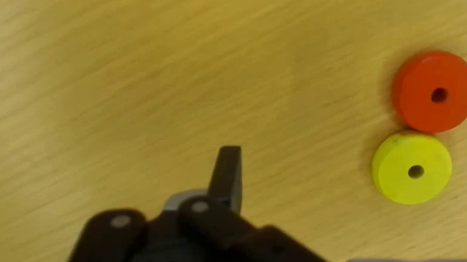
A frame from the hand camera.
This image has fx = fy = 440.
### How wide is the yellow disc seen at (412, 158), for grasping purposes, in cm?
3.7 cm

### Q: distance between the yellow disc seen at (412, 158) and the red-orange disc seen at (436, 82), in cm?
3.8 cm

